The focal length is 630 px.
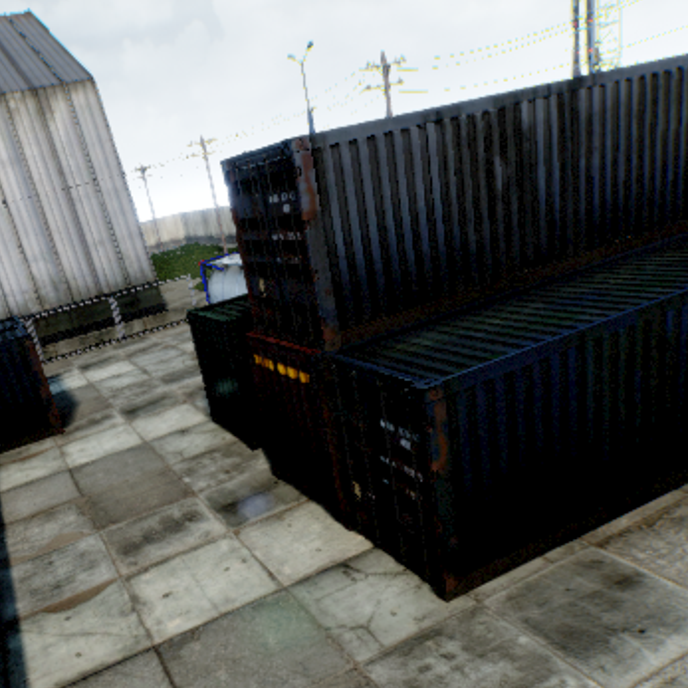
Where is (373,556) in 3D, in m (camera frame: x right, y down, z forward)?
(0.43, 3.25, 9.52)

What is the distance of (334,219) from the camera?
31.3ft

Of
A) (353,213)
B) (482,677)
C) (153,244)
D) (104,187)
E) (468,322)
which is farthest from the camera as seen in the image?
(153,244)

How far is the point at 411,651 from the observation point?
24.5 ft

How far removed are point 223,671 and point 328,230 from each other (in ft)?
20.4

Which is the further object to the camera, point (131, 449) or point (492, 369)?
point (131, 449)

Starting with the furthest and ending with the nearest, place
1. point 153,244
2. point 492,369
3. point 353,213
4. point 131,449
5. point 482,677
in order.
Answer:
point 153,244, point 131,449, point 353,213, point 492,369, point 482,677

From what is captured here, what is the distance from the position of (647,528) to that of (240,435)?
27.4 ft

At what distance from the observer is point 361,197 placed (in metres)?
9.77

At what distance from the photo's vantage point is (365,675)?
23.5ft

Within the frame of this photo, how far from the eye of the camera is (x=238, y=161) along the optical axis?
10697mm

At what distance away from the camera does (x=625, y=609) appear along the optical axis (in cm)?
788

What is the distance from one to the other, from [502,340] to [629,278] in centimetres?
329

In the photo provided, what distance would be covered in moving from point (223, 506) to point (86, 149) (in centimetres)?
2411

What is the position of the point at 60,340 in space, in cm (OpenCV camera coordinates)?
(-1348, -21, 2868)

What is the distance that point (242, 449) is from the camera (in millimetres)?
14238

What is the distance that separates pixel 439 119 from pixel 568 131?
2.60 meters

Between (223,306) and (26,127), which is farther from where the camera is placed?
(26,127)

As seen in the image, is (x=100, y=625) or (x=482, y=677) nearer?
(x=482, y=677)

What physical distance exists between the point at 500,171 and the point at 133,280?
76.5 feet

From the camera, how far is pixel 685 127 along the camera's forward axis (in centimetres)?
1311

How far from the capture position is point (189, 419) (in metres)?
16.7

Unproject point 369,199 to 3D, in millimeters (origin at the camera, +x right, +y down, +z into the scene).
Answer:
(286, -2028, 9815)
